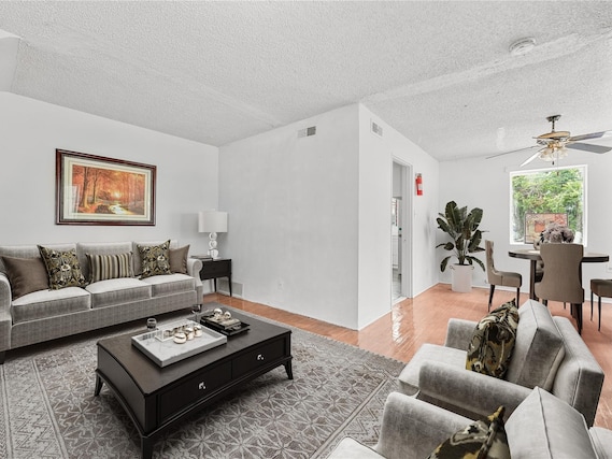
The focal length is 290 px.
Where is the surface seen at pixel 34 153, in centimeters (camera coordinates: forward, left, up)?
(329, 321, 90)

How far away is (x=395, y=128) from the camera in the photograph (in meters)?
4.39

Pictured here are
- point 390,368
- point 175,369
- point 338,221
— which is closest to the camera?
point 175,369

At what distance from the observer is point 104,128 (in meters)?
3.88

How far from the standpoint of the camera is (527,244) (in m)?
5.65

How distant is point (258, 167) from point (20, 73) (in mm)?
2820

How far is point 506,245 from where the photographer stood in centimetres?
581

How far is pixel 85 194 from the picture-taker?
3690mm

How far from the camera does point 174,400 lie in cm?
160

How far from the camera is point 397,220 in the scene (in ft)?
23.2

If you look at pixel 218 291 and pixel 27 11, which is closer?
pixel 27 11

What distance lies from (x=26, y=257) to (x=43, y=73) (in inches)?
76.2

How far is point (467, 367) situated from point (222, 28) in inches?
107

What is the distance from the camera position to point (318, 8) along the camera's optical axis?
198cm

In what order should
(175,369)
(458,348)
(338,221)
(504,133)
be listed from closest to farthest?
(175,369), (458,348), (338,221), (504,133)

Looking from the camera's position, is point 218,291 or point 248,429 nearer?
point 248,429

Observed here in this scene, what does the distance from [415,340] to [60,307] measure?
3632 millimetres

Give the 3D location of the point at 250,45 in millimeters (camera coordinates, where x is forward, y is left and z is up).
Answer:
(2369, 465, 1507)

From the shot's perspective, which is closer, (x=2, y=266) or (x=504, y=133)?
(x=2, y=266)

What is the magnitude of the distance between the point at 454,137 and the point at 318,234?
2.84 metres

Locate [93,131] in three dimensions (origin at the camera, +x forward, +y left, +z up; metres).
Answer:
(3.76, 2.86, 1.31)

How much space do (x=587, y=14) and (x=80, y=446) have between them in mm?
4194

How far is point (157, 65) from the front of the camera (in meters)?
2.63
